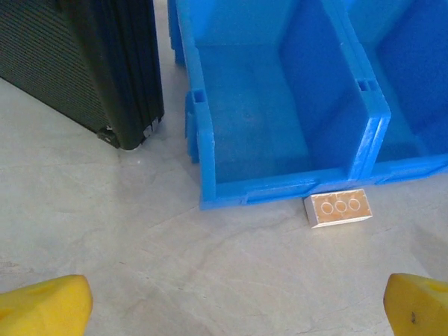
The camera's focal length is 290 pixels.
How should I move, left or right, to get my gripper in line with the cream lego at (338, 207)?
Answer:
right
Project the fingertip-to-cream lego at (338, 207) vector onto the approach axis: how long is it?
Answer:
0.195 m
